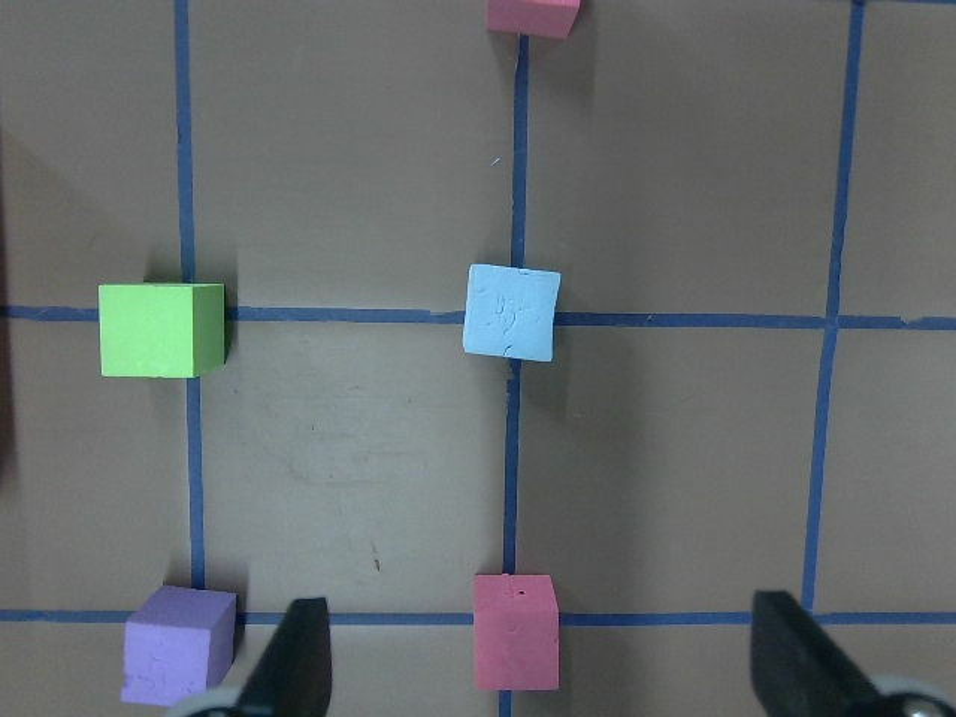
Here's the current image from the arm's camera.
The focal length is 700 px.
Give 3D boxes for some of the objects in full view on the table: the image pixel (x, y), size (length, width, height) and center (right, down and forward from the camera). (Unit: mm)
1. green block: [153, 330], [66, 61, 58], [-215, -24, 489] mm
2. purple block: [178, 646], [66, 62, 73], [-217, 209, 529] mm
3. pink block: [516, 617], [60, 59, 73], [27, 200, 531] mm

